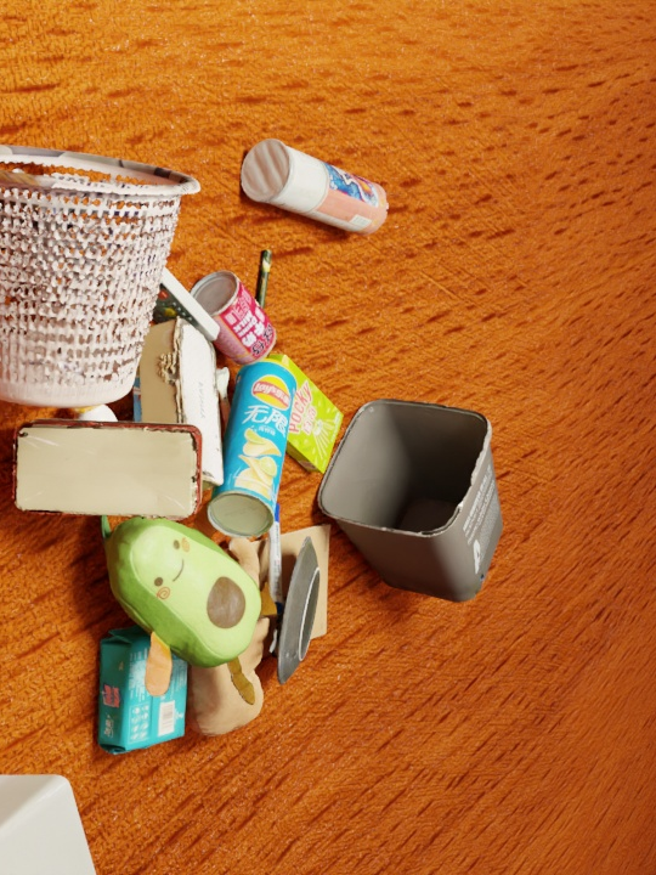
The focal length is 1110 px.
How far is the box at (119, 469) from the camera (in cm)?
101.3
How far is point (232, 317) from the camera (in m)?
1.192
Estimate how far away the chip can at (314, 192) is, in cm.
132.9
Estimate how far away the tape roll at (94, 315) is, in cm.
109.3
